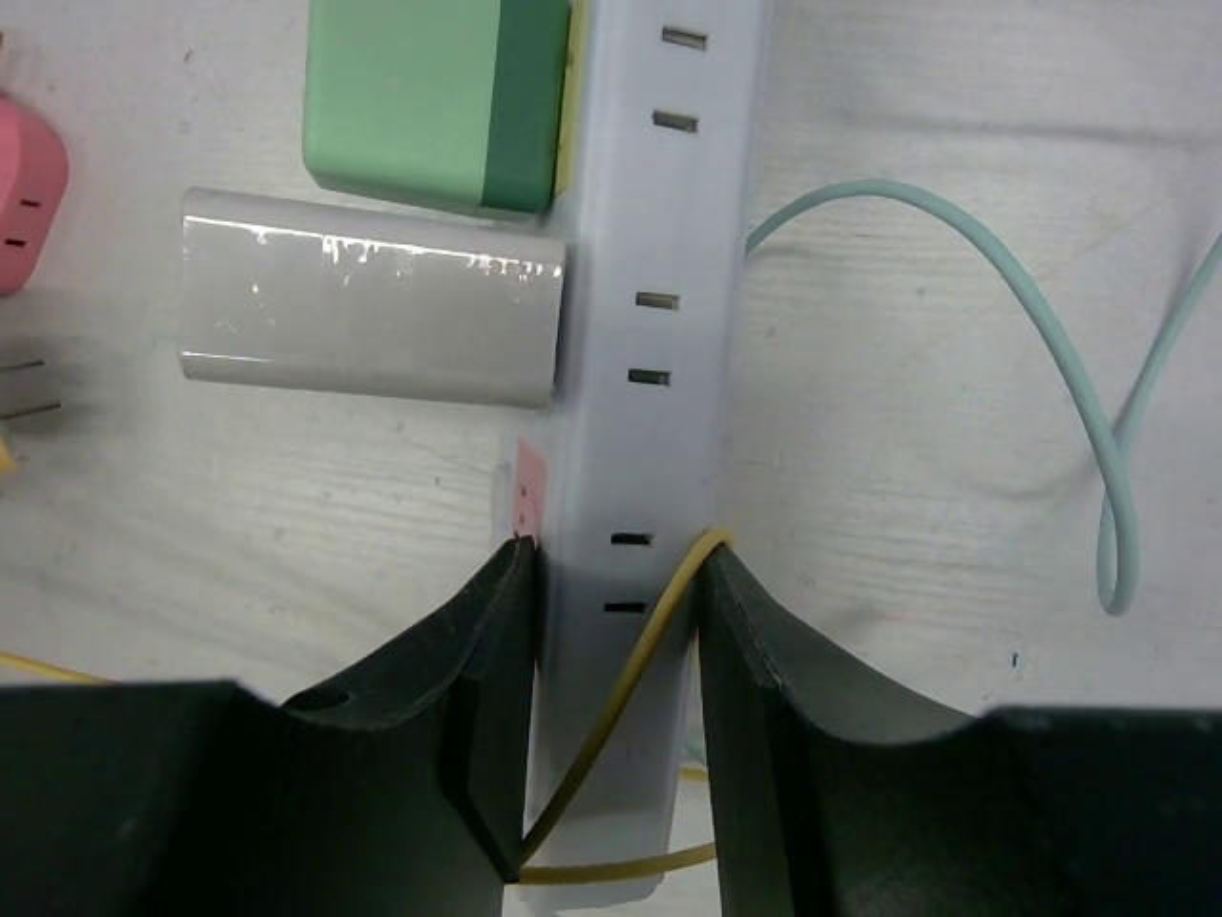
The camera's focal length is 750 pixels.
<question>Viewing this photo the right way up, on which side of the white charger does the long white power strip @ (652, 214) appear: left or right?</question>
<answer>Right</answer>
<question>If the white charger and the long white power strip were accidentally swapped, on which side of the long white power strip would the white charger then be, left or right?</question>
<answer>Right</answer>
